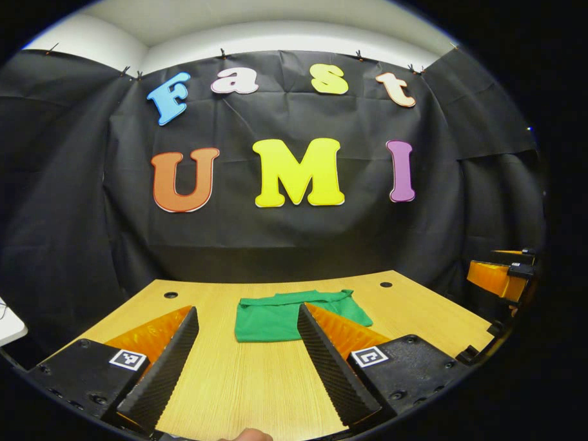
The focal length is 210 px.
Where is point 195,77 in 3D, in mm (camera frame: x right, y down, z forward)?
(-439, -839, 711)

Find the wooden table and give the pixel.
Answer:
[239, 381]

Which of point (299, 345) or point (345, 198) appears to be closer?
point (299, 345)

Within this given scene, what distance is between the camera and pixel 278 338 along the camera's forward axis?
0.413m

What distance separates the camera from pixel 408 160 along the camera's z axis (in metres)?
0.764

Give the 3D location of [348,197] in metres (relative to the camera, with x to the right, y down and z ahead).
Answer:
(0.215, -0.099, 0.782)

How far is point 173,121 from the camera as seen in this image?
71.6cm

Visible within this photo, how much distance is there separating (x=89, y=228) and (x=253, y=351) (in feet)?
2.624

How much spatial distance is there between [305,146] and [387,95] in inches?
23.39

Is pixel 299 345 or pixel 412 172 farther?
pixel 412 172

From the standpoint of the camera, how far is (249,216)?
73.9 cm

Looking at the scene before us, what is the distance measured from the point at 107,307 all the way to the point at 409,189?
1.430 meters

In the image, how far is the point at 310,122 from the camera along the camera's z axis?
0.762 meters

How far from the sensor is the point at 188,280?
0.732 m

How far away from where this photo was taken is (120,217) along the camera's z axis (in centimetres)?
63.8

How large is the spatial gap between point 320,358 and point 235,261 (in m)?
0.698

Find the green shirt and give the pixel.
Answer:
(278, 316)

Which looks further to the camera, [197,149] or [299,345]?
[197,149]

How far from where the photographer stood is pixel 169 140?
715 millimetres
